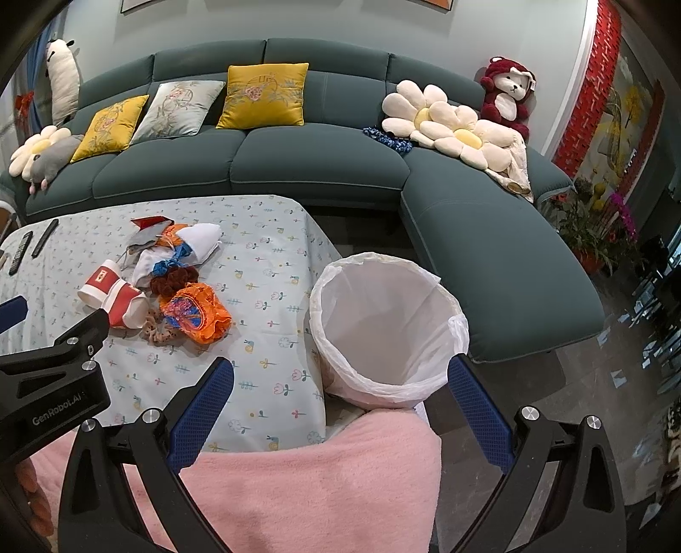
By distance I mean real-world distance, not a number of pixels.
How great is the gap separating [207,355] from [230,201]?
38.6cm

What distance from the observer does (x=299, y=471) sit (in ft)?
0.681

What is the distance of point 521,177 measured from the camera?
1.009 metres

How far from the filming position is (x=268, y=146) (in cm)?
91.8

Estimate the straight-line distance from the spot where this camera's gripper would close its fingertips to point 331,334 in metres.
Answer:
0.409

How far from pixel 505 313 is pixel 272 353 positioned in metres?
0.542

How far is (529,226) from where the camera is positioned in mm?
817

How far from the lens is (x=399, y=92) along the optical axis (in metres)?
1.157

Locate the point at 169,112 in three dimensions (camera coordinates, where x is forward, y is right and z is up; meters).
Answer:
(0.854, -0.830, 0.834)

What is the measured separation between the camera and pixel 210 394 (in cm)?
8.8

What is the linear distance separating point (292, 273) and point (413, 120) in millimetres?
1289

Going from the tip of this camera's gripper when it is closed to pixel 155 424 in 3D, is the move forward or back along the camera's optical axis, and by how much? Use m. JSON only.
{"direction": "back", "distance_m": 0.070}

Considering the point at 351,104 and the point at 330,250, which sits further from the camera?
the point at 351,104

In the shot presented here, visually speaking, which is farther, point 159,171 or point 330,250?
point 159,171

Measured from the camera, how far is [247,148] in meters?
0.904

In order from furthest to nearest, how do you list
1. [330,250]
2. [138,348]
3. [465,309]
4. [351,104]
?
[351,104]
[330,250]
[465,309]
[138,348]

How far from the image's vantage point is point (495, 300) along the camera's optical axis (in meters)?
0.577

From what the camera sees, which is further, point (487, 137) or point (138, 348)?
point (487, 137)

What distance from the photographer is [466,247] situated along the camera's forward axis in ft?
2.216

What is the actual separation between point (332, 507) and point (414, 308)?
0.396 meters

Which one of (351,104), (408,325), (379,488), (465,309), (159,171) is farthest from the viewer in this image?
(351,104)

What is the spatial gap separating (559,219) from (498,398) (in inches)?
80.83

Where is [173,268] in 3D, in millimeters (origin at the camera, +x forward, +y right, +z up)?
(368, -276, 29)

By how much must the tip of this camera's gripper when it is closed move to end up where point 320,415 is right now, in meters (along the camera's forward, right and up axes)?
(0.167, -0.028, -0.123)

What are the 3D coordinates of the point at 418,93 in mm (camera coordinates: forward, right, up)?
(1152, 428, 1087)

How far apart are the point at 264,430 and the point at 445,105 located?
5.354 ft

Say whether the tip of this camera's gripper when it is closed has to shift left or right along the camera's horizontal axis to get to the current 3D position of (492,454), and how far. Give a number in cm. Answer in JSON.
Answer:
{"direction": "right", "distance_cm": 5.0}
